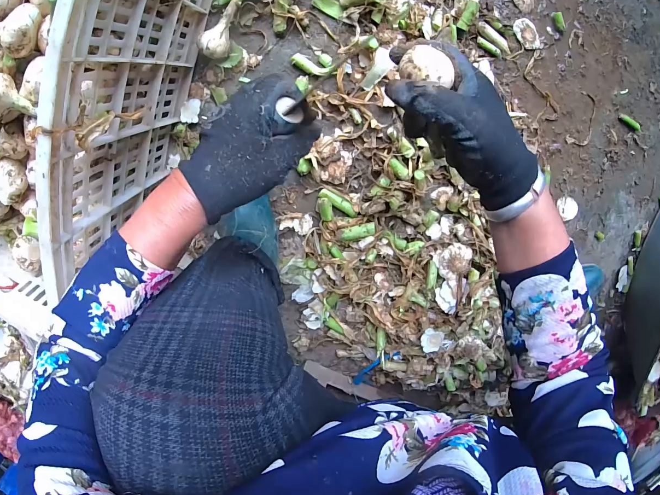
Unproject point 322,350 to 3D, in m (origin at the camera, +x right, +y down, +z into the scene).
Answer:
(-0.012, 0.198, 0.631)

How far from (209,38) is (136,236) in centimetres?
28.8

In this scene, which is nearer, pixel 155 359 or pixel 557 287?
pixel 155 359

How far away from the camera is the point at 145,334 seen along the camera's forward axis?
0.20 metres

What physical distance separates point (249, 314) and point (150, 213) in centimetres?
10.9

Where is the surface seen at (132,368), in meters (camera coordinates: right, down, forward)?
(-0.115, 0.072, 0.164)

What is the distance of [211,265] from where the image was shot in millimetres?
299

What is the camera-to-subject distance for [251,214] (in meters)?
0.44

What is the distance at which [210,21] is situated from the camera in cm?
37.1

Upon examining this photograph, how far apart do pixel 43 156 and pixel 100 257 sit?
93 mm

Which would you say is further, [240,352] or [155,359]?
[240,352]

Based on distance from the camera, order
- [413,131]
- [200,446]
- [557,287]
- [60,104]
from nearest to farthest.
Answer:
[200,446], [60,104], [557,287], [413,131]

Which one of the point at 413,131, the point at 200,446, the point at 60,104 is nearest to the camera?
the point at 200,446

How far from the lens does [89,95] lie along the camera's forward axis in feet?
0.72

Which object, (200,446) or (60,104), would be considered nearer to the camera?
(200,446)

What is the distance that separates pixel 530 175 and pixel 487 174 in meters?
0.03

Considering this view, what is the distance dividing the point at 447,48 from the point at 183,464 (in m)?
0.32

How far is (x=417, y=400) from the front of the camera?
2.269 ft

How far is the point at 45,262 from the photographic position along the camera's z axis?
0.21 m

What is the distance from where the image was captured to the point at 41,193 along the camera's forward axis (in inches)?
7.24

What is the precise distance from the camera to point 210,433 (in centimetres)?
14.5

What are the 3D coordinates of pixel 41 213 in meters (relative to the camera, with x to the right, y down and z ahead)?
(-0.224, -0.029, 0.191)

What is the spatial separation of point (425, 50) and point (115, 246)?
0.28m
